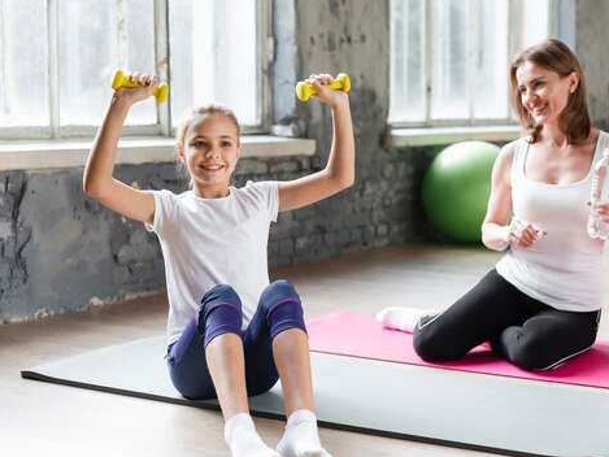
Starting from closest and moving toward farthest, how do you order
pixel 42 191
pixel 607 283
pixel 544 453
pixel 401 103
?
pixel 544 453 < pixel 42 191 < pixel 607 283 < pixel 401 103

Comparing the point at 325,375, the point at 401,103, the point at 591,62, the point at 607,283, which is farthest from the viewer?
the point at 591,62

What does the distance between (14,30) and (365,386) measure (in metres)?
2.22

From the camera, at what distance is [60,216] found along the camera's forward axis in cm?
431

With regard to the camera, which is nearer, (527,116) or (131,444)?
(131,444)

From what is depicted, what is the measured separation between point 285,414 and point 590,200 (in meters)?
1.11

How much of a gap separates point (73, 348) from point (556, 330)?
5.23ft

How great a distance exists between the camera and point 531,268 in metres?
3.42

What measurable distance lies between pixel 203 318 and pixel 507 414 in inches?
32.3

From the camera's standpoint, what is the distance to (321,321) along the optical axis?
4096mm

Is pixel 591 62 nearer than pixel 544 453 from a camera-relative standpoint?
No

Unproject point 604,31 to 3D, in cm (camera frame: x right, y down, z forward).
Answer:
(260, -171, 943)

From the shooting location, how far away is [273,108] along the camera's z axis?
5.77m

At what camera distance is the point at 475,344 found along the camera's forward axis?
3437mm

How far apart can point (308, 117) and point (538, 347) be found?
9.15 feet

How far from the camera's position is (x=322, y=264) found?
5735 mm

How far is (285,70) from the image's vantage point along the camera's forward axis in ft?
18.5

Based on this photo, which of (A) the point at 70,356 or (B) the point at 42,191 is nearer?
(A) the point at 70,356

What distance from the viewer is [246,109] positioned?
569 cm

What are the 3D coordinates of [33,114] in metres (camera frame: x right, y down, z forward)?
(-1.12, -0.47, 4.49)

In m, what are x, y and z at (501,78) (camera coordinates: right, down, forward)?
(1.50, -1.14, 8.25)

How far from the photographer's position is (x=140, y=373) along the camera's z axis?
3.25 m

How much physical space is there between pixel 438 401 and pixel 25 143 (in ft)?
7.36
